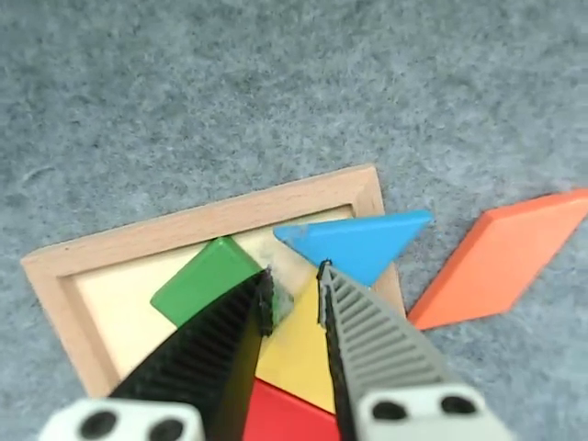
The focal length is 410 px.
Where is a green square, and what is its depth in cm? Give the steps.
Pixel: (221, 265)
Endpoints: (158, 309), (243, 250)
Size in the image = √((243 - 158)² + (309 - 250)²) = 103 px
Real size ≈ 3.6 cm
Distance from the camera = focal length · real size / size in the image = 410 · 3.6 / 103 = 14.3 cm
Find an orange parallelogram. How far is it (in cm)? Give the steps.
Pixel: (513, 239)
Endpoints: (469, 230), (531, 282)
Size in the image = √((531 - 469)² + (282 - 230)²) = 81 px
Real size ≈ 2.7 cm
Distance from the camera = focal length · real size / size in the image = 410 · 2.7 / 81 = 13.7 cm
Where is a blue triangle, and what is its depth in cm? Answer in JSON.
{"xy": [360, 245], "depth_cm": 12.3}
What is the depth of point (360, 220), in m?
0.123
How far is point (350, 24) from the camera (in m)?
0.124
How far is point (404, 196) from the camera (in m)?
0.141
